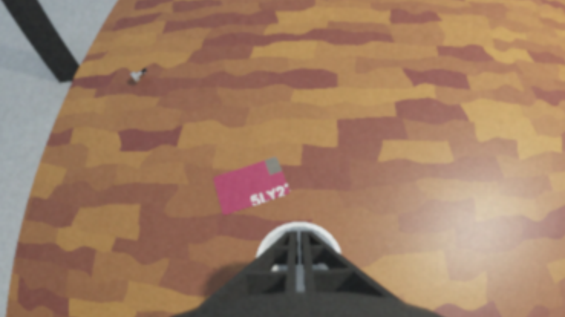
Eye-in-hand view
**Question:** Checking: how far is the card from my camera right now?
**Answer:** 39.3cm

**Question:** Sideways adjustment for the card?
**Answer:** 5.8cm left

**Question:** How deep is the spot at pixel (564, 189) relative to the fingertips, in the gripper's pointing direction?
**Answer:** 19.5cm

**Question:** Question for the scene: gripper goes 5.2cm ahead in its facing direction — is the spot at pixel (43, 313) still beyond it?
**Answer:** Yes

